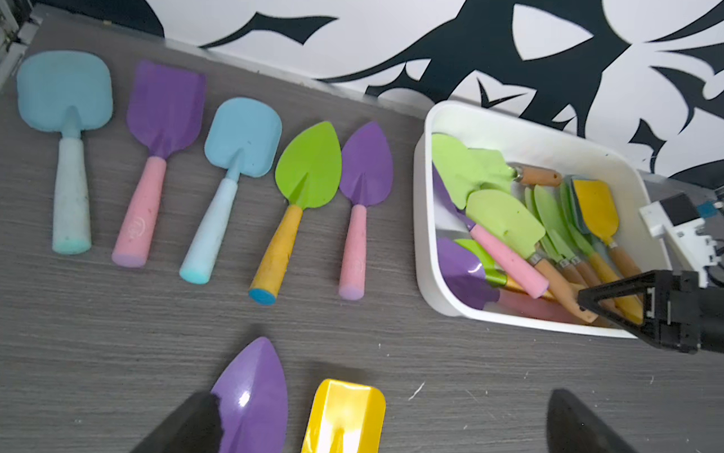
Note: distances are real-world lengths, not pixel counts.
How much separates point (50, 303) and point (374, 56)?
1.370 feet

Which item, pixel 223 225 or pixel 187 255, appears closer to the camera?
pixel 187 255

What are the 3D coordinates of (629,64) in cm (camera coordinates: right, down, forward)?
(37.0, -21.0, 49.6)

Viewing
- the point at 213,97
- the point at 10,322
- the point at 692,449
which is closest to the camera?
the point at 10,322

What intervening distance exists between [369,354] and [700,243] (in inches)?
13.63

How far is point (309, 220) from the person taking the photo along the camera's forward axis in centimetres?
42.0

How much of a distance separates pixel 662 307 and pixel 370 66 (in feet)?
1.37

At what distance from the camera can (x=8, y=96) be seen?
36.9 centimetres

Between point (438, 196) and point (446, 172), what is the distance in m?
0.03

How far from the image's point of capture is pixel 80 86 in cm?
36.7

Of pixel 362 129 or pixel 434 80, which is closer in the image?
pixel 362 129

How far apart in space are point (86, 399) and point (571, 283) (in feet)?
1.61

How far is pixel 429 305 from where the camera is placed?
16.20 inches

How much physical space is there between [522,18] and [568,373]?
0.41 meters

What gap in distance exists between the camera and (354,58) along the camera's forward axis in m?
0.49

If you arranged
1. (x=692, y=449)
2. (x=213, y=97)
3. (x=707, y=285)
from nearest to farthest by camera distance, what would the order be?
(x=707, y=285) < (x=213, y=97) < (x=692, y=449)

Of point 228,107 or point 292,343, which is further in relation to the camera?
point 228,107

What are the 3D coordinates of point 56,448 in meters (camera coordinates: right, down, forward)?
(-0.222, 0.150, 0.293)

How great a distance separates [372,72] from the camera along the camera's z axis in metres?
0.51

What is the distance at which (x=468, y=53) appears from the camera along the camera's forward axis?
48.2cm

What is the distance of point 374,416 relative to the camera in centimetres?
35.3

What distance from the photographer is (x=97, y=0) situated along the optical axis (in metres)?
0.41

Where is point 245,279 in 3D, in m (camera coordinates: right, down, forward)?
(-0.113, 0.046, 0.377)
